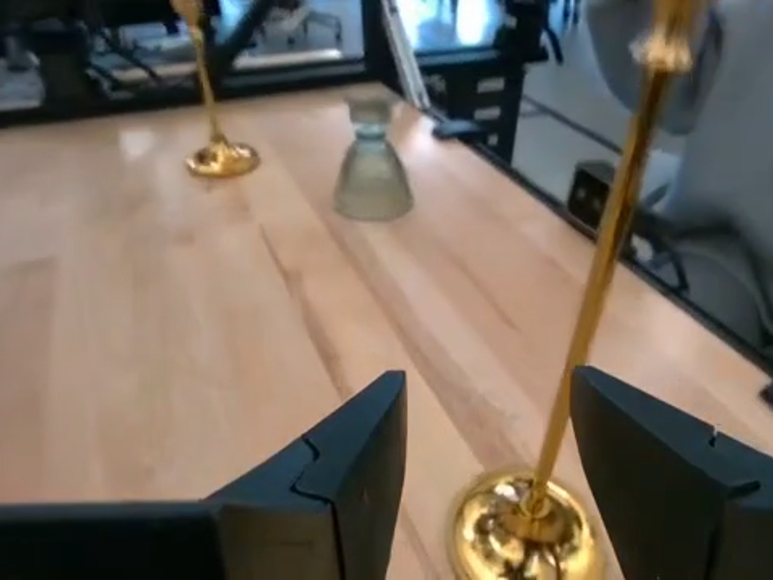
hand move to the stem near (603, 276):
right 1 inch, up 1 inch and forward 1 inch
